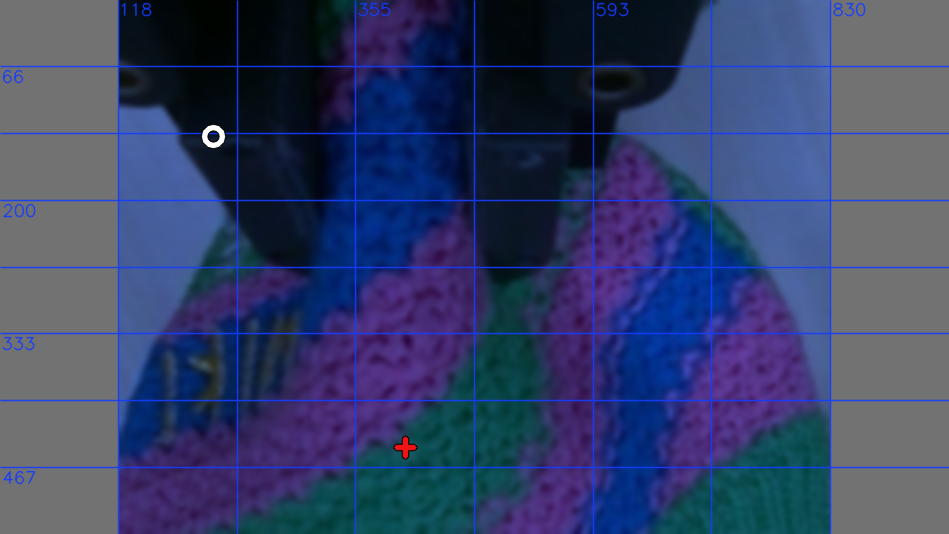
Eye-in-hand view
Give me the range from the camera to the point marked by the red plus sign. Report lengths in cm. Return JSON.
{"estimate_cm": 7.9}
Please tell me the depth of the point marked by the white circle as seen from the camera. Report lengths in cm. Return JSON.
{"estimate_cm": 6.6}
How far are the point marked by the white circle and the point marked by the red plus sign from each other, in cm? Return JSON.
{"estimate_cm": 3.3}
